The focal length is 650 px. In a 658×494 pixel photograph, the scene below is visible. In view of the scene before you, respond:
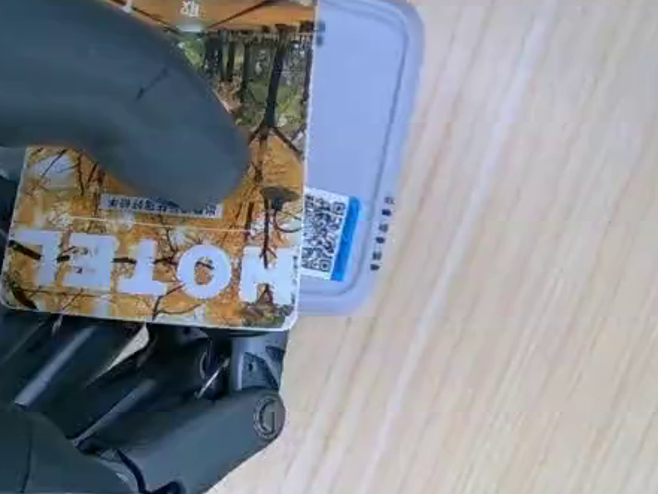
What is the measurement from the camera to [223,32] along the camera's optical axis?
12.6 centimetres

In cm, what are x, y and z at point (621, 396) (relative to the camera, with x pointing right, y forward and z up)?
(10.4, 24.7, -5.4)

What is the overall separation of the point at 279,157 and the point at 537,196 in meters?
0.133

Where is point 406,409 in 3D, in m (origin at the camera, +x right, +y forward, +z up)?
(0.025, 0.223, -0.055)

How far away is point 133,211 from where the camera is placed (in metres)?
0.118

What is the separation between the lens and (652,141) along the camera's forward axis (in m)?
0.241

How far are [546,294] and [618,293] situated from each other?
1.09 inches

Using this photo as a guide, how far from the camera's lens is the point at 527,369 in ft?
0.774

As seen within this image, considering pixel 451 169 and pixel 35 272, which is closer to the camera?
pixel 35 272

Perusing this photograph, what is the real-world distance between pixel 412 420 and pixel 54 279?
0.146 meters

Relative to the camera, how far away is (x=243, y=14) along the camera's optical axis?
0.418 ft

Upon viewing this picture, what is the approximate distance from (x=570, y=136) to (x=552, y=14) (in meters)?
0.040

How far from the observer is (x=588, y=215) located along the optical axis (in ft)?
0.778

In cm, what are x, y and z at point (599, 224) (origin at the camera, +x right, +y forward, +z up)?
(9.1, 23.8, 0.7)

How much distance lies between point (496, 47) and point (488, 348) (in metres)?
0.100

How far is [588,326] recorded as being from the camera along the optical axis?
0.241m

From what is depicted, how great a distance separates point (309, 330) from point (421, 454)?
0.061m

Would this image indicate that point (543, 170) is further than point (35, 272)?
Yes

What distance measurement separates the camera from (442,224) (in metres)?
0.223

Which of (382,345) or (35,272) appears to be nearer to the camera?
(35,272)

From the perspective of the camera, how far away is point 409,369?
0.222m
